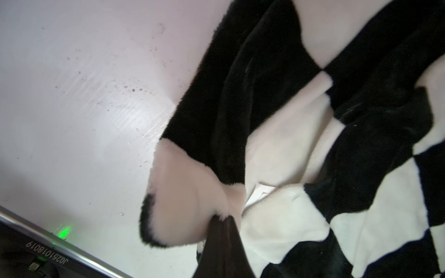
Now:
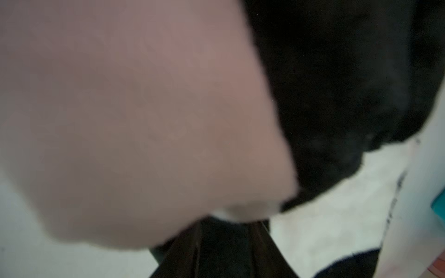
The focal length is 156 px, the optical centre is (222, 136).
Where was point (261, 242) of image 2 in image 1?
on the gripper
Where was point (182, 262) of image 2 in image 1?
on the gripper
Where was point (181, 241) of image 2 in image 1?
on the gripper
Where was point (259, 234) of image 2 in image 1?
on the gripper
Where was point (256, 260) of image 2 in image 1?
on the gripper
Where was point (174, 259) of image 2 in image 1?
on the gripper
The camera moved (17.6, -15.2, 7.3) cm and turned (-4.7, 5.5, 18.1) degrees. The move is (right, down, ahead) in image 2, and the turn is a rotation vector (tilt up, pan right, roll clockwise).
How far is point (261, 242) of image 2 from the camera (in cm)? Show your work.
Match in image 1: it moves with the camera, so can't triangulate
Depth ≈ 7.1 cm
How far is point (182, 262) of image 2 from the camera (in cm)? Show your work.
Match in image 1: it moves with the camera, so can't triangulate
Depth ≈ 6.3 cm
